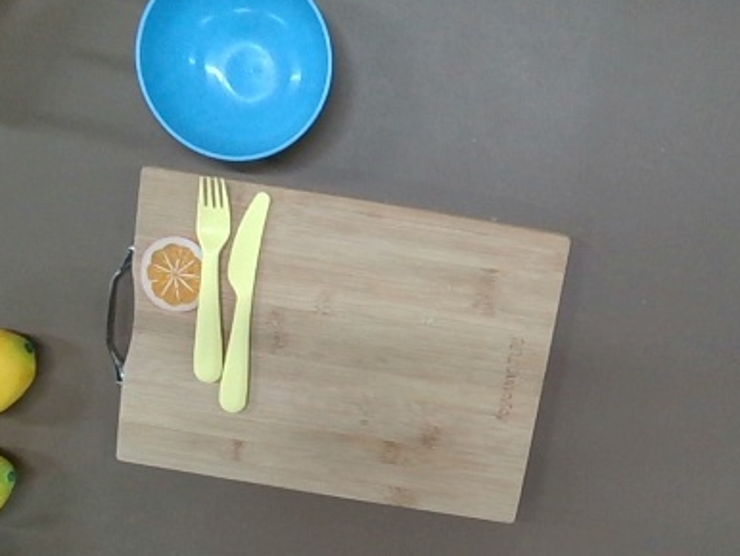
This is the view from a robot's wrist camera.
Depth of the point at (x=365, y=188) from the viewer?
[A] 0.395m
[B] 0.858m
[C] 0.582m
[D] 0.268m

C

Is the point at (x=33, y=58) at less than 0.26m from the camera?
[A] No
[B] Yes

A

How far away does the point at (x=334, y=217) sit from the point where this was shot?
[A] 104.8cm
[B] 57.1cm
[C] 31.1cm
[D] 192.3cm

B

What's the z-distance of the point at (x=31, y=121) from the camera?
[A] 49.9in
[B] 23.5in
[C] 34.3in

B

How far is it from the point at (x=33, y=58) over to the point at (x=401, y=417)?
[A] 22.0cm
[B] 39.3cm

B

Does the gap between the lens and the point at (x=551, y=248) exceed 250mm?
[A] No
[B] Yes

B

